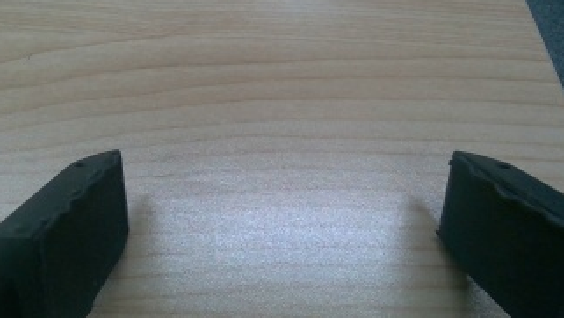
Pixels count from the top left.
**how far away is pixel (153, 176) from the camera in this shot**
~10.9 centimeters

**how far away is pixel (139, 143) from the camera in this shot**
~11.3 centimeters

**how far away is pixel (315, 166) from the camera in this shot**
~11.4 centimeters

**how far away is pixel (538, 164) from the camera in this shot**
~12.0 centimeters

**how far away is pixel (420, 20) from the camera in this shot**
~14.3 centimeters

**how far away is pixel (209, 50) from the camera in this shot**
~13.1 centimeters

